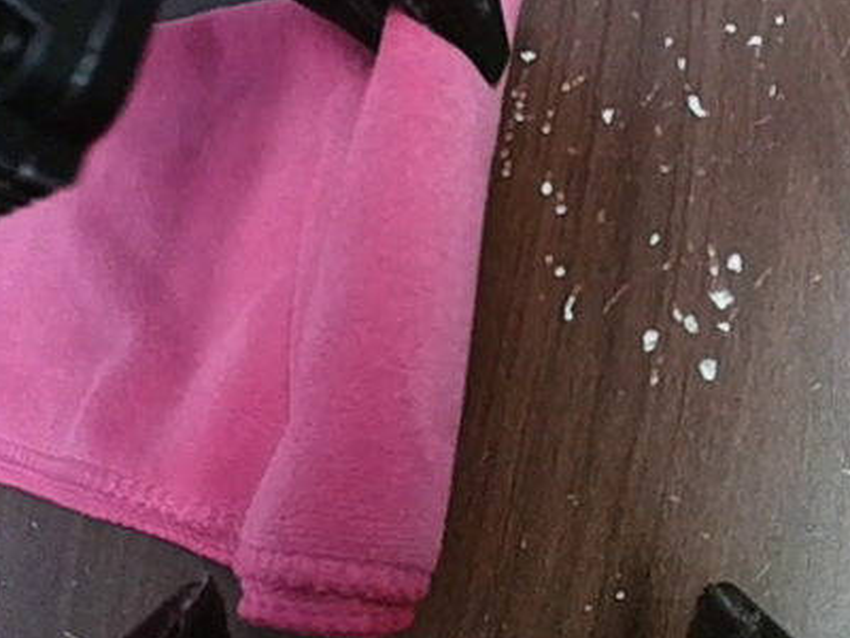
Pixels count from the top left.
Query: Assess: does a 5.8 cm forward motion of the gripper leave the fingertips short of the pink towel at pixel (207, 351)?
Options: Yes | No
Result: Yes
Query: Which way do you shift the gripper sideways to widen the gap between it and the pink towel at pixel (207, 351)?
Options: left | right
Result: right
